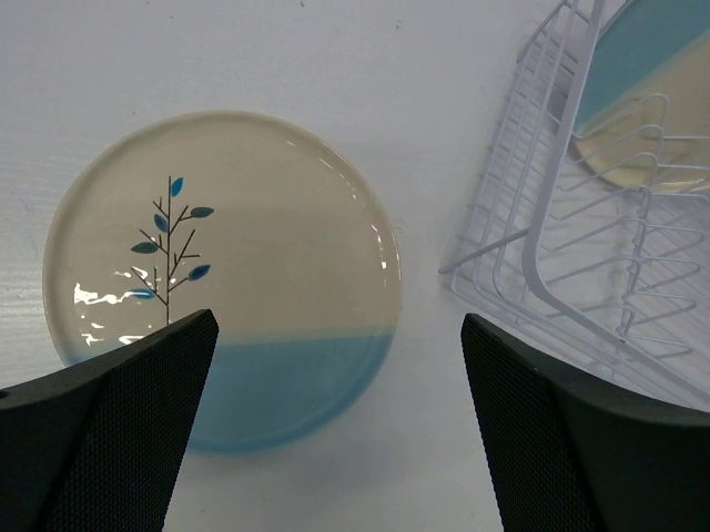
- The rack near (533, 266) is how far from the camera? Report lengths in inches. Answer in a sentence.
- From where the picture was taken, the rack near (533, 266) is about 8.6 inches away.
- The plate near (244, 277) is how far from the camera? Report lengths in inches. Answer in a sentence.
- From where the picture was taken, the plate near (244, 277) is about 10.5 inches away.
- Pixel (363, 223) is how far from the camera? Report lengths in inches. Answer in a sentence.
- From where the picture was taken, pixel (363, 223) is about 11.9 inches away.
- Pixel (144, 75) is how far from the camera? Report lengths in inches. Answer in a sentence.
- From where the picture was taken, pixel (144, 75) is about 10.5 inches away.
